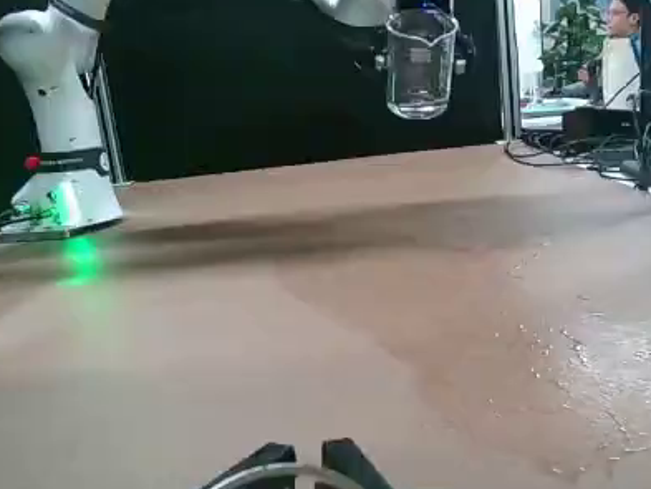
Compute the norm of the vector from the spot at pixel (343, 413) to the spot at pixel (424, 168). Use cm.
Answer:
Approximately 114.9 cm
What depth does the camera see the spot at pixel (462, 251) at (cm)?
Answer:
Approximately 79.5 cm
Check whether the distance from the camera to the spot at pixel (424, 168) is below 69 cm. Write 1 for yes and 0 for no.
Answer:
0
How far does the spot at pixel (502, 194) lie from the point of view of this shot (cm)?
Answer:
Approximately 110.5 cm
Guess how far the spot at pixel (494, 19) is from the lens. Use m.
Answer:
Approximately 1.765 m
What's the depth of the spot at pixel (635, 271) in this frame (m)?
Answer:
Approximately 0.643 m
